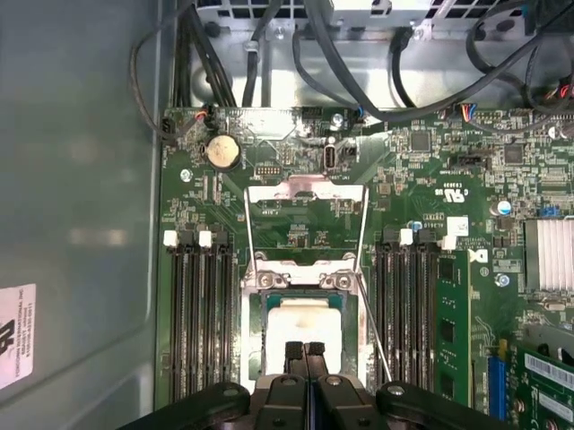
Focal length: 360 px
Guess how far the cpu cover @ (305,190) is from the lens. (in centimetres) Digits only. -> 22.0
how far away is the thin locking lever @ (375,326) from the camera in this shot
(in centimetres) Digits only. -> 21.2
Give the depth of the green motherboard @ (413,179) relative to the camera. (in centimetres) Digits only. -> 22.0
